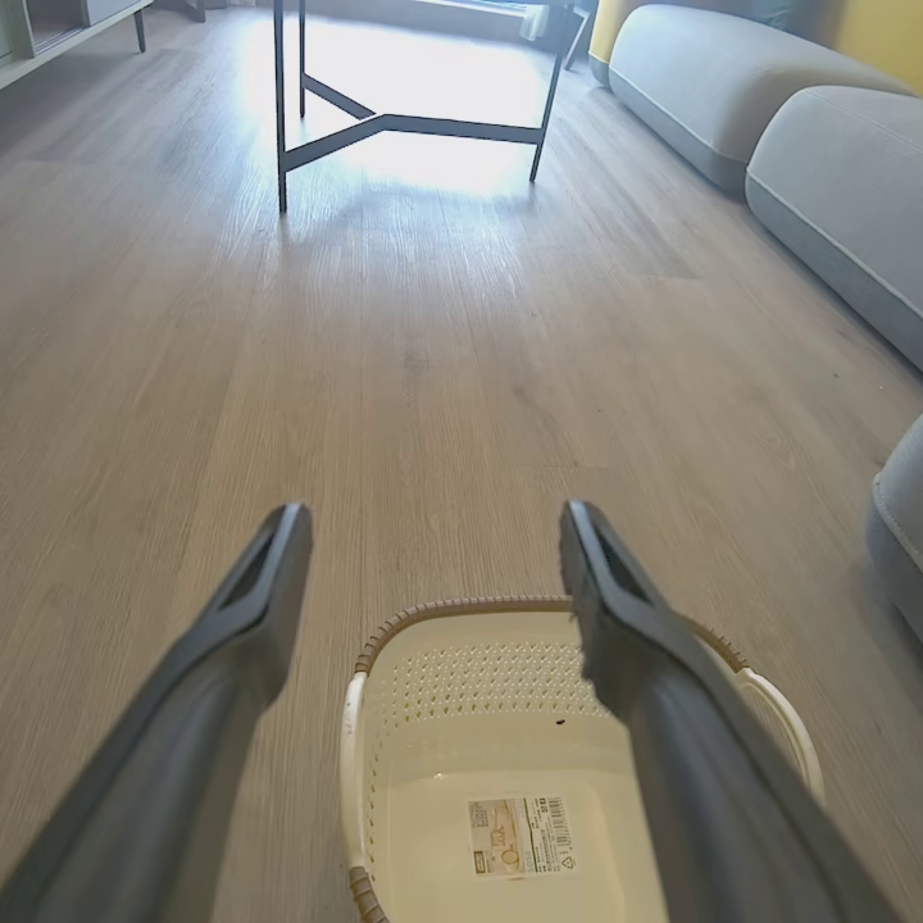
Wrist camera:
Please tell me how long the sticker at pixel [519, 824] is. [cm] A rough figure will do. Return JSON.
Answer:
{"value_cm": 8}
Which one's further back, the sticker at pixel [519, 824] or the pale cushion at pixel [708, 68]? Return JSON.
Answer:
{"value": "pale cushion"}
